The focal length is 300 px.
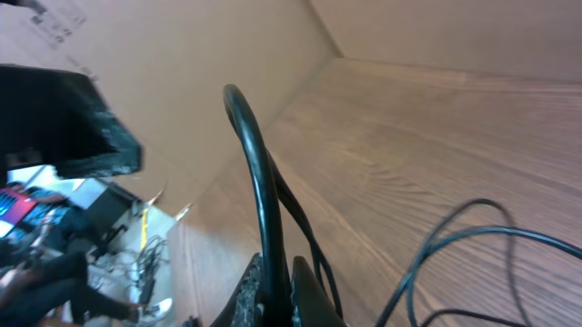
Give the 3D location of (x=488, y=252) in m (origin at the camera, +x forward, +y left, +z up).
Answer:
(0.367, -0.252, -0.114)

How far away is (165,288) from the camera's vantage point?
2.35 meters

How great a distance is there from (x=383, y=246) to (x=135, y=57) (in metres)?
0.73

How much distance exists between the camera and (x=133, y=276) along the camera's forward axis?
2736 millimetres

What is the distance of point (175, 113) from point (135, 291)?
7.662 feet

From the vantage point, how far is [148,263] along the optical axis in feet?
9.00

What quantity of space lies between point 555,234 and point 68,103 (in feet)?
1.57

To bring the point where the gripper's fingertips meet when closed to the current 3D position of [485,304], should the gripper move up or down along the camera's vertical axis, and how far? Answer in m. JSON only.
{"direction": "down", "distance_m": 0.131}

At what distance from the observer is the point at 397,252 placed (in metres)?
0.44

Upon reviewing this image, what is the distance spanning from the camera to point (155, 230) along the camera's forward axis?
3120 millimetres

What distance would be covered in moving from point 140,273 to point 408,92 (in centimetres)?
287.9

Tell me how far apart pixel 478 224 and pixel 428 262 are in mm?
84

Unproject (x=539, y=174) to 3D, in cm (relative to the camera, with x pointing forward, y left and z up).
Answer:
(38.5, -33.1, -1.7)

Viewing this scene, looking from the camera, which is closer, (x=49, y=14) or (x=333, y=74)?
(x=49, y=14)

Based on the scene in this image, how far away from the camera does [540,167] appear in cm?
38.9

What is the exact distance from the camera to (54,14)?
2.150 feet

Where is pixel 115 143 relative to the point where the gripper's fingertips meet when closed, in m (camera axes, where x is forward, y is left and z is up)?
(0.063, 0.093, 0.045)

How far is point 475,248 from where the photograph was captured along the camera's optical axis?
380mm

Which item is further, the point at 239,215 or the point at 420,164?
the point at 239,215

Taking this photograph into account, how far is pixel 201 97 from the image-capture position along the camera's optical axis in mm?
853

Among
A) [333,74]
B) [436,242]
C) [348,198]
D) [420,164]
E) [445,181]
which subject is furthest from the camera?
[333,74]

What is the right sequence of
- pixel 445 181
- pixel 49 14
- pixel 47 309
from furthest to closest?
1. pixel 47 309
2. pixel 49 14
3. pixel 445 181

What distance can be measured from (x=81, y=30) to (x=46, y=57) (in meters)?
0.10

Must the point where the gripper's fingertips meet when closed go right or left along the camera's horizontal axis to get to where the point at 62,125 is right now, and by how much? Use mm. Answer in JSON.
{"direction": "left", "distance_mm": 131}

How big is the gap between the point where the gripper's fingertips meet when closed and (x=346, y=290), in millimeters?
407

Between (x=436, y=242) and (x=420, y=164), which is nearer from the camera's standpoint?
(x=436, y=242)

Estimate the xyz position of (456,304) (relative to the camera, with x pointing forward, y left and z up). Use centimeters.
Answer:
(35.5, -20.5, -17.3)
